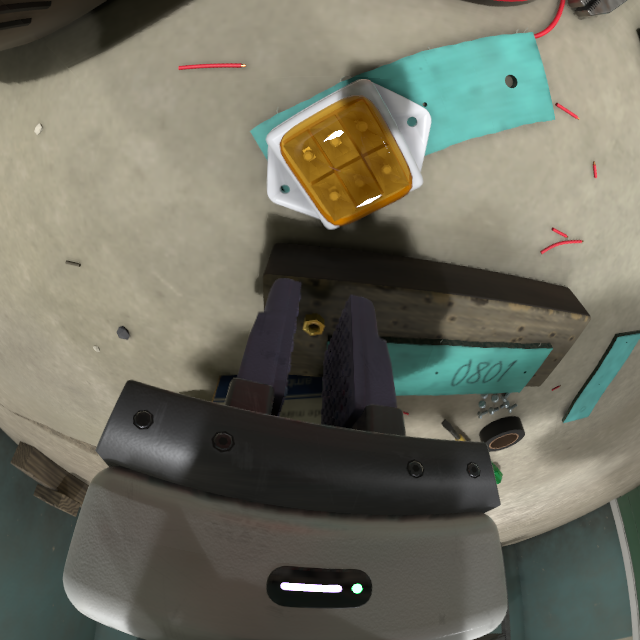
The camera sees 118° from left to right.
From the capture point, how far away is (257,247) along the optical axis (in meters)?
0.172

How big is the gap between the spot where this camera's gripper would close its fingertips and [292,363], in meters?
0.060

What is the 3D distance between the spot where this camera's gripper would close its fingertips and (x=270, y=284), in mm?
31

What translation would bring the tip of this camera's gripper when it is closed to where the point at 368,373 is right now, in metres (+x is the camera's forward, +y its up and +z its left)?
(-0.040, -0.015, -0.017)

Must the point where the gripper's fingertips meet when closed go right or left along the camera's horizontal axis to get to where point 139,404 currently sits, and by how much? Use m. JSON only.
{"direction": "left", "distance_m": 0.036}

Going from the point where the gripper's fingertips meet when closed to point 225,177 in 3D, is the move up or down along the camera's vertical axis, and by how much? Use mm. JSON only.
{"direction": "up", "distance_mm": 74}

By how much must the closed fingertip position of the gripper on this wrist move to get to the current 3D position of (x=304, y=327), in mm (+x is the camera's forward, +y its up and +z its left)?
(25, -3, 5)

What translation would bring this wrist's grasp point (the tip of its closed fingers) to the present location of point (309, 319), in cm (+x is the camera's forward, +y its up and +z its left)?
(2.3, 0.1, 0.3)

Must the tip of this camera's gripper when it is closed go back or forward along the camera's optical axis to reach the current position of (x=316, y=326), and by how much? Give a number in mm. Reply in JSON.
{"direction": "forward", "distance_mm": 30}

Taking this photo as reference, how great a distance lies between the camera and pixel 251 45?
99mm

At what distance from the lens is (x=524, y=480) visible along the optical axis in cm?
47.1

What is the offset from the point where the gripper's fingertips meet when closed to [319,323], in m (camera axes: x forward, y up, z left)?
(0.023, -0.001, -0.002)

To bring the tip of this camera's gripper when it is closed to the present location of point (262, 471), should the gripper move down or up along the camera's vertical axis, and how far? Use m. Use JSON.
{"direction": "down", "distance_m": 0.029}

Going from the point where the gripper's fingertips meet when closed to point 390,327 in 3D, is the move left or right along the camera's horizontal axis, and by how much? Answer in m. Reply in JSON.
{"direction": "right", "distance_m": 0.040}

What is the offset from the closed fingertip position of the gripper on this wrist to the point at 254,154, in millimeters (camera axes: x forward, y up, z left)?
(4, 82, 30)

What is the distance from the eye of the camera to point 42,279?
189 millimetres

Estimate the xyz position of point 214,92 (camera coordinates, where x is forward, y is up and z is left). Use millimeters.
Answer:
(113, 107, 50)
